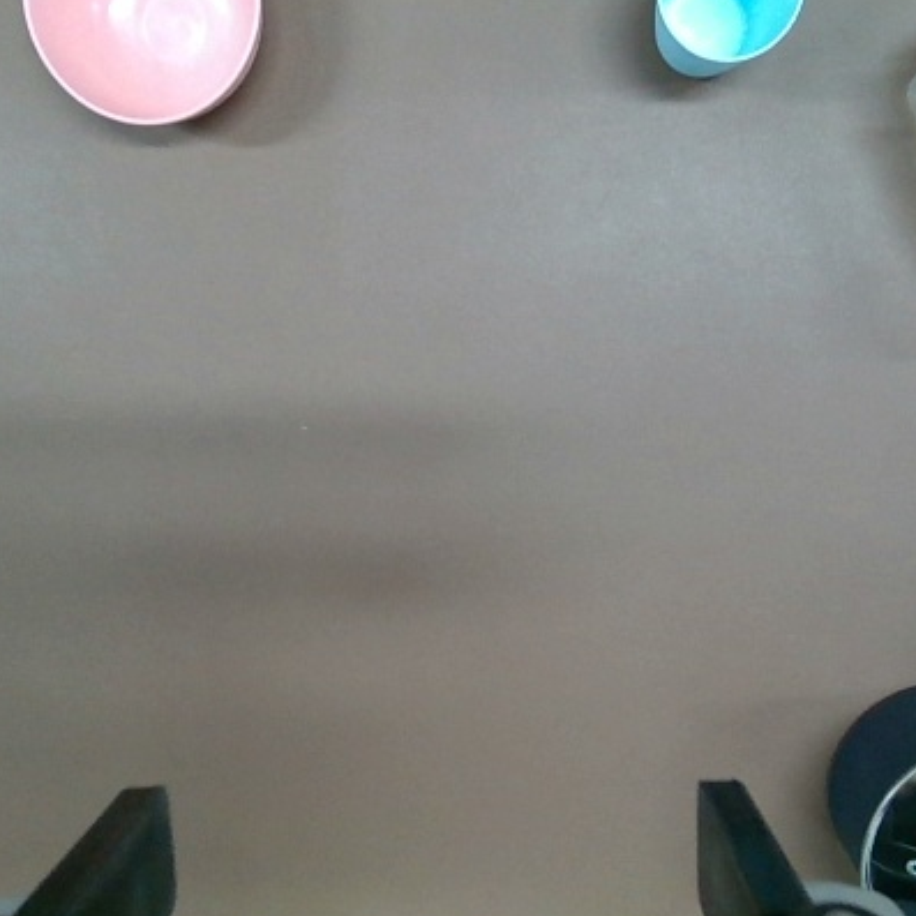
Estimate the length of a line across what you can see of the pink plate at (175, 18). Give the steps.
Real size ≈ 13.4 cm
Endpoints: (26, 18), (259, 18)
Apparent size = 259 - 26 = 233 px
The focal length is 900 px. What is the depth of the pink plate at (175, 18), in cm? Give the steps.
Distance = focal length * real size / apparent size = 900 * 13.4 / 233 = 51.8 cm
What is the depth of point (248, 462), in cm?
60.4
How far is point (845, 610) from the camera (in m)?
0.607
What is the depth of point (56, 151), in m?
0.571
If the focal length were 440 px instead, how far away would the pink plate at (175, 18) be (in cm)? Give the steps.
Distance = focal length * real size / apparent size = 440 * 13.4 / 233 = 25.3 cm
